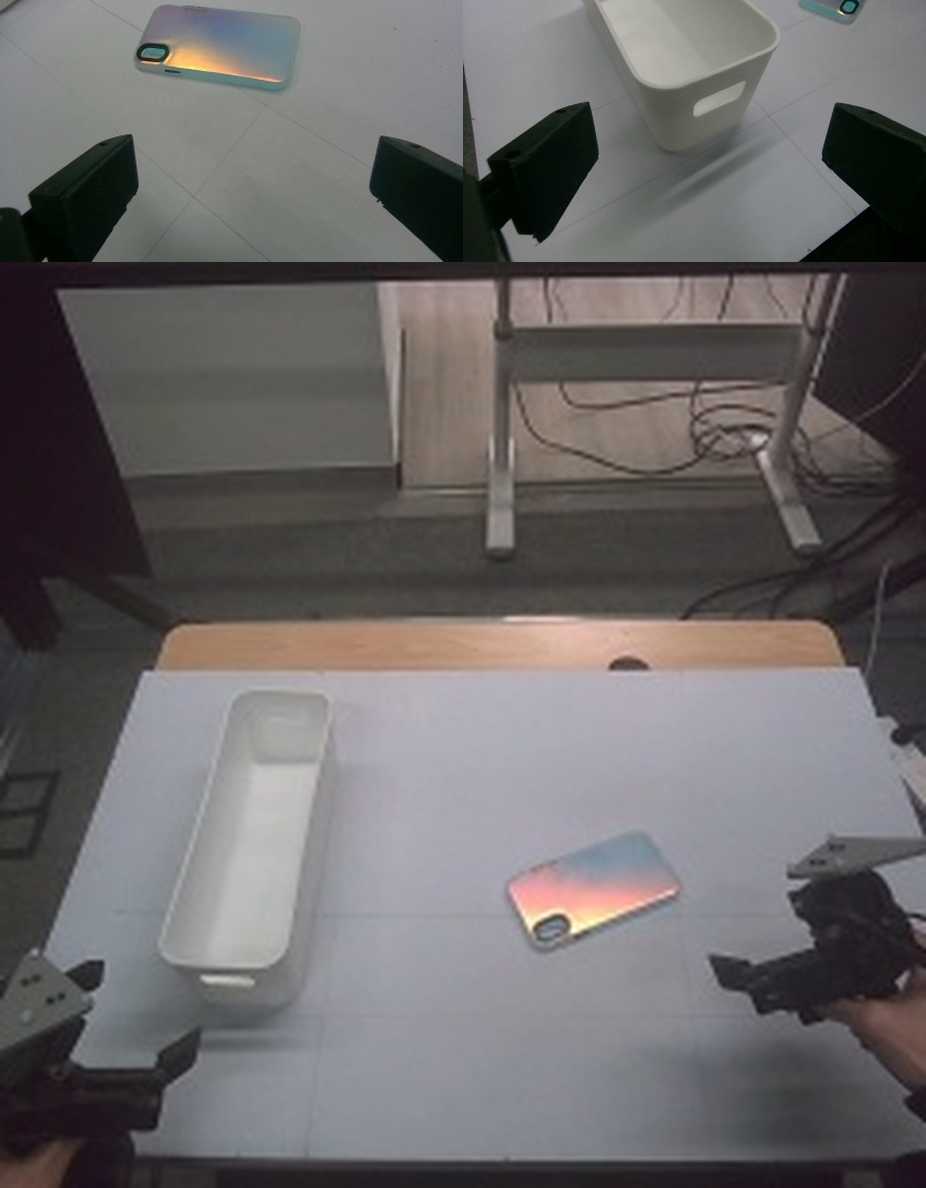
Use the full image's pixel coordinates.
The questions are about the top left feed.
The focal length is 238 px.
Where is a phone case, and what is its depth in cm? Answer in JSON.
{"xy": [218, 46], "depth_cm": 21.6}
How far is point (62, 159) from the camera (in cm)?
20.0
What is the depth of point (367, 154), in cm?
17.3
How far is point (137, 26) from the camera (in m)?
0.249
